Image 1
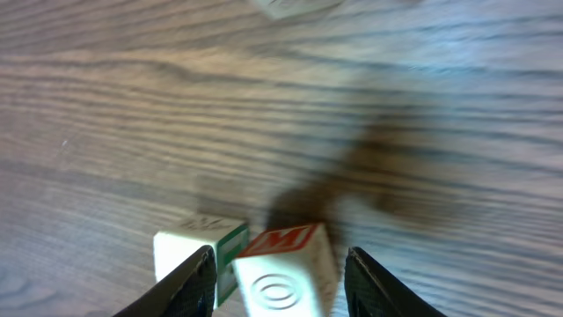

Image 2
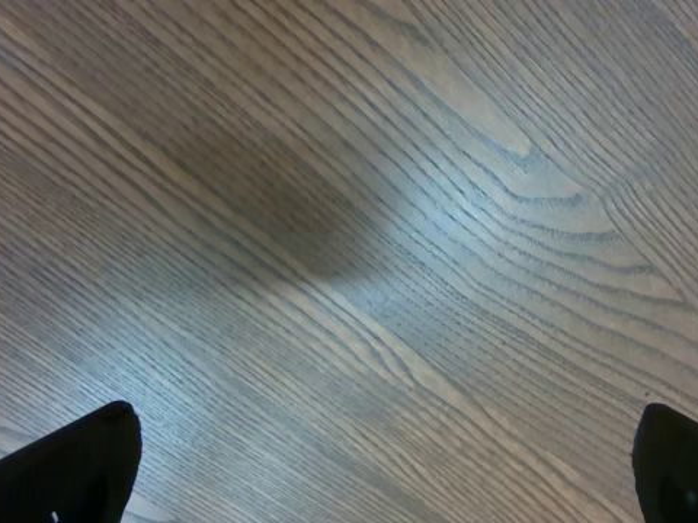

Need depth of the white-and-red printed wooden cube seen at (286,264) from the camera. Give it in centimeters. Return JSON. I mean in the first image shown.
{"result_cm": 10.0}
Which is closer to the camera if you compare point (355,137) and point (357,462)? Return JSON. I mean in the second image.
{"result": "point (355,137)"}
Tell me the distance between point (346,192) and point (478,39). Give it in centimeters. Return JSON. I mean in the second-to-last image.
{"result_cm": 7.3}
